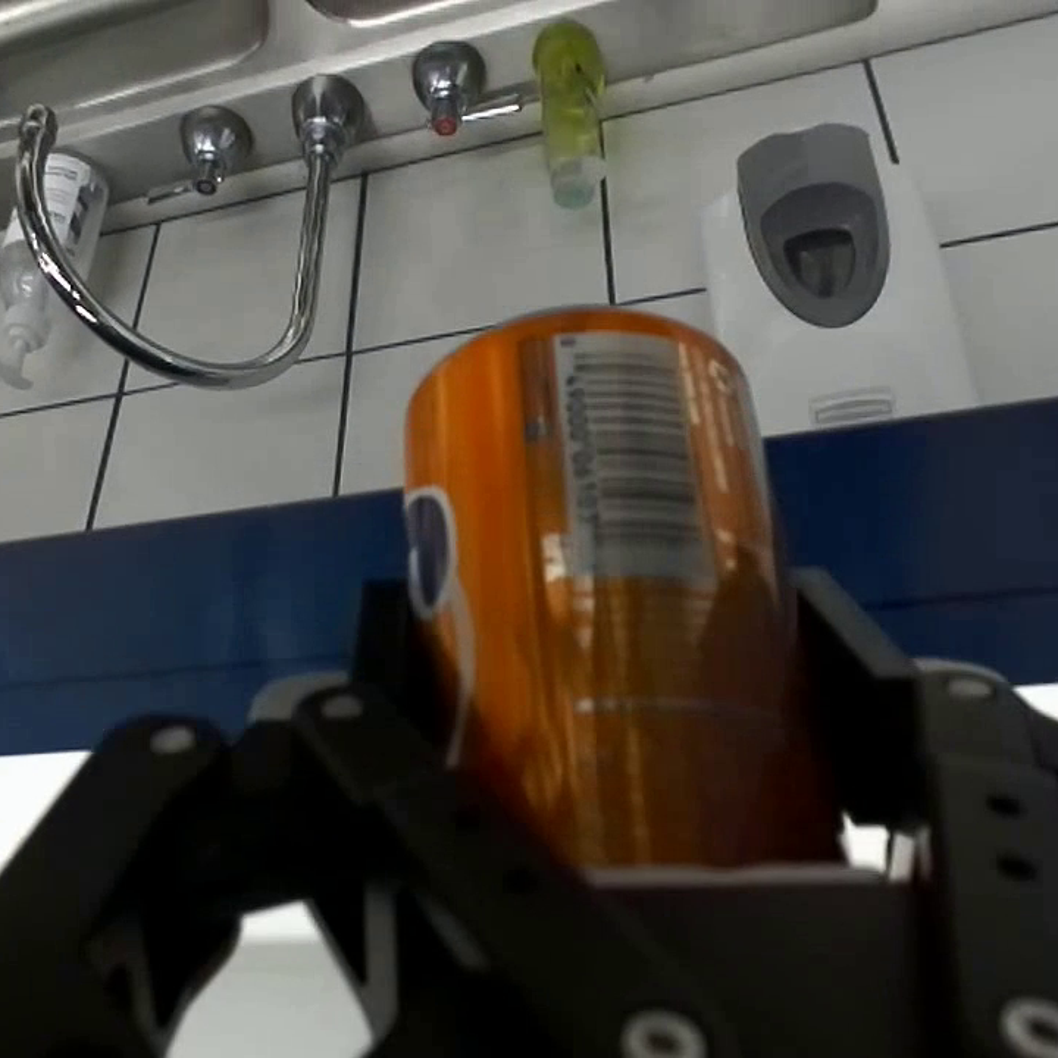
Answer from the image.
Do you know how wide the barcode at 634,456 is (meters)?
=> Probably around 0.017 meters.
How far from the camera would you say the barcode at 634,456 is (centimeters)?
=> Maybe 14.4 centimeters.
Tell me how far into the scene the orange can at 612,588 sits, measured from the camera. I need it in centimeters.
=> I'd say 13.6 centimeters.
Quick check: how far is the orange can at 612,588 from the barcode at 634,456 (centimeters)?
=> My estimate is 2.0 centimeters.
